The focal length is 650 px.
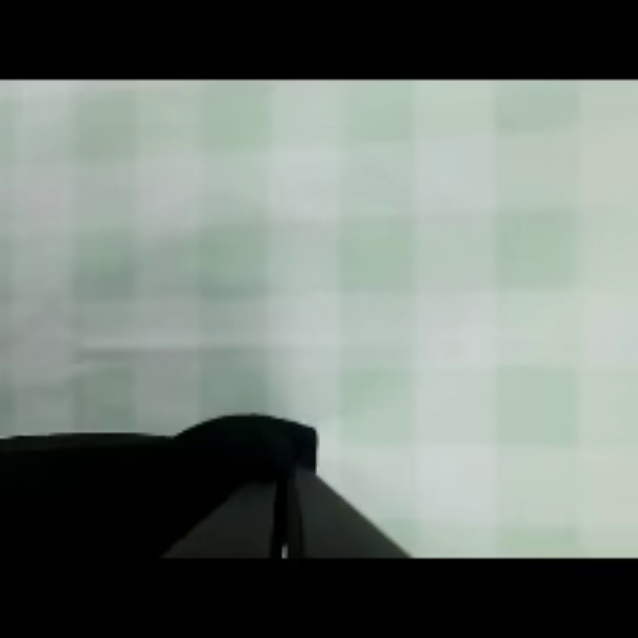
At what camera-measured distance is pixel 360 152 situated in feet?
1.203

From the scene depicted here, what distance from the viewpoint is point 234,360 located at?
1.234 ft

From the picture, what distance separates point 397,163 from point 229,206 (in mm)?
98

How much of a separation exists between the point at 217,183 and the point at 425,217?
121mm

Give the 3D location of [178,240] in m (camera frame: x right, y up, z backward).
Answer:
(-0.058, 0.068, -0.386)

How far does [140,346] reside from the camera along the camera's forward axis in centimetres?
38.8

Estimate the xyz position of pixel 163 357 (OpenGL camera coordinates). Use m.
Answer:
(-0.067, -0.001, -0.386)

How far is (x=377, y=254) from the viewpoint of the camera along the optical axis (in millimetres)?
364

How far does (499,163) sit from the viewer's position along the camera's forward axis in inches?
13.85

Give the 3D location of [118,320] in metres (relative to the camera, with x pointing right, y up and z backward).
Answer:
(-0.095, 0.021, -0.392)

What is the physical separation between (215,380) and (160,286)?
6.5cm

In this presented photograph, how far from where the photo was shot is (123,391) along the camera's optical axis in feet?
1.276

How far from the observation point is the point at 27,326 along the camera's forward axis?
0.402m

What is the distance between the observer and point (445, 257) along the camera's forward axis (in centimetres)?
35.7

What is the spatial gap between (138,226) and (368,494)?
0.675 ft

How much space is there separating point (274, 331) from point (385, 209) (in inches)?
3.63

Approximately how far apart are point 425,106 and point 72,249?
222mm

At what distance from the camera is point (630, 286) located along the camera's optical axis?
1.108 ft
